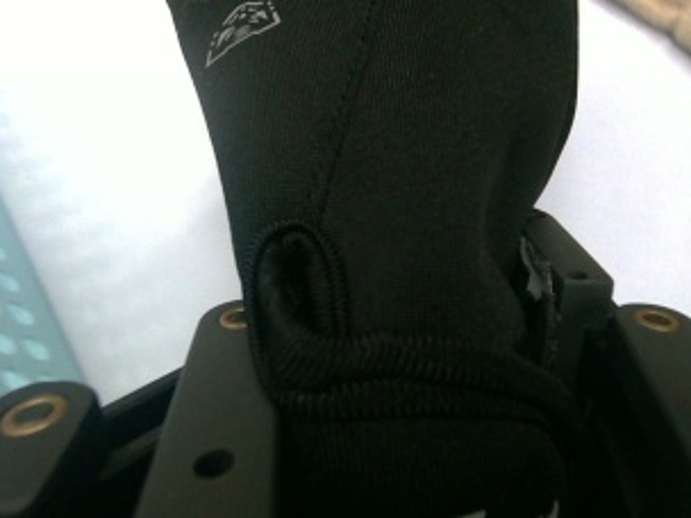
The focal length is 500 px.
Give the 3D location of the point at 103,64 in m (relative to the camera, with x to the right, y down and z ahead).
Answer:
(-0.114, -0.093, 0.244)

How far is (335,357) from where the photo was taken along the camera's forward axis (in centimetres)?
6.3

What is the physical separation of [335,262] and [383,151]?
1.8 centimetres

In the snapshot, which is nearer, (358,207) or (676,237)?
(358,207)

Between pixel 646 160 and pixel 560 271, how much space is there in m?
0.148

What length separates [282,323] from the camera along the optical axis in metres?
0.068

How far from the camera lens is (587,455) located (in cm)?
7.1

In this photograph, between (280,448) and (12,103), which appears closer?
(280,448)

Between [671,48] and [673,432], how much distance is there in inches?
8.52

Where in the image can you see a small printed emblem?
(239, 28)

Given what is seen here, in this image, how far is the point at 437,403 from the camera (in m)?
0.062

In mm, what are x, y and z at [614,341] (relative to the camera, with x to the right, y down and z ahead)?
(42, 13, 74)

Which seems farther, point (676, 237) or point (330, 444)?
point (676, 237)

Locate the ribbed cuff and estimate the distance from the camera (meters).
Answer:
(408, 380), 0.062 meters

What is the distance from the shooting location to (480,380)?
0.063m

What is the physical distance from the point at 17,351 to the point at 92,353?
32mm

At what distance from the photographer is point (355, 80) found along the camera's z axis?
7.4 centimetres

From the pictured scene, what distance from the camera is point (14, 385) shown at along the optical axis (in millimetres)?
158

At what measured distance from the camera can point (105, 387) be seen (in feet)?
0.637
